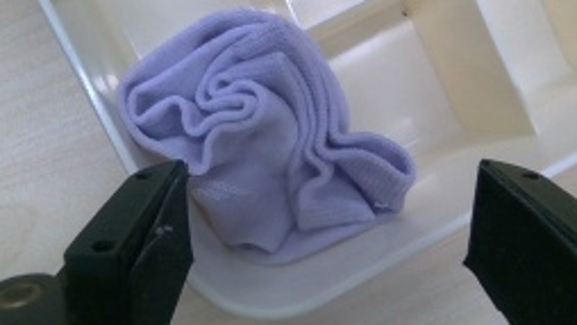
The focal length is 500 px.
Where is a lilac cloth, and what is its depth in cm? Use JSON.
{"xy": [230, 101], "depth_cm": 12.9}
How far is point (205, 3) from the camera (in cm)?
19.0
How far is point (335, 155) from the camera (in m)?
0.14
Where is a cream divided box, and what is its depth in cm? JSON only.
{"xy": [521, 19], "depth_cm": 20.7}
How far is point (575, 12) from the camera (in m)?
0.19
